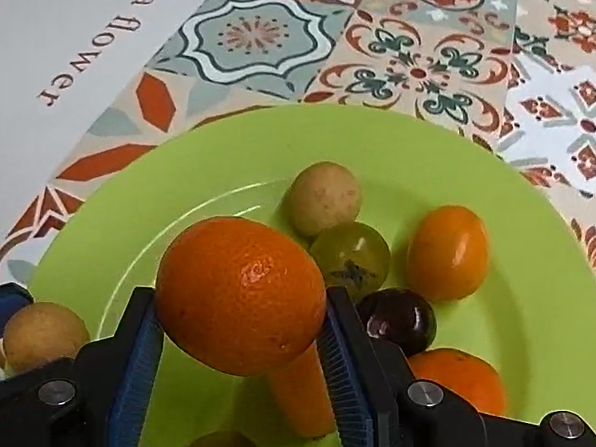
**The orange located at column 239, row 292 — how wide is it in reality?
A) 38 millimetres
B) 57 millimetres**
A

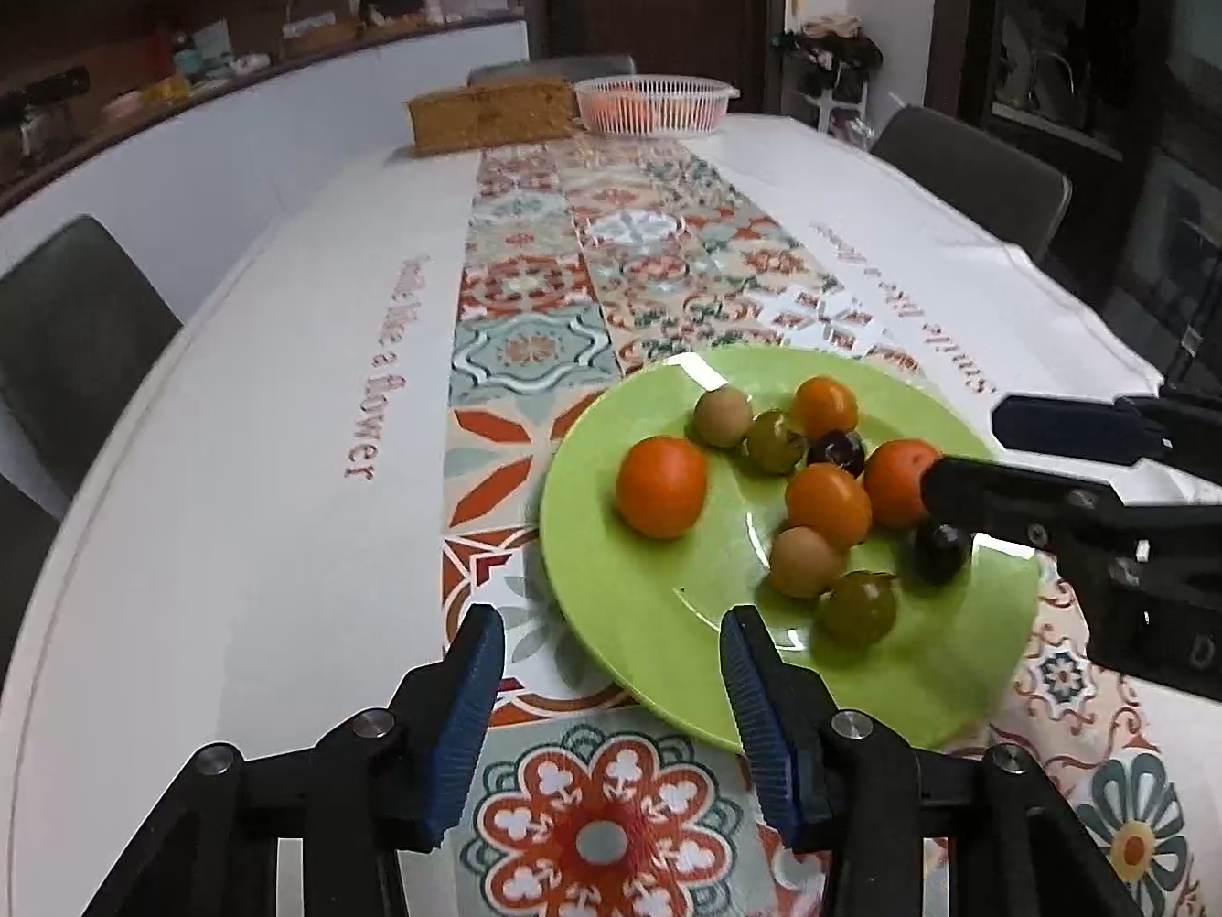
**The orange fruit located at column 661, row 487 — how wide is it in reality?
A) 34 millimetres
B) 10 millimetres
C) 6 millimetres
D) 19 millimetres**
A

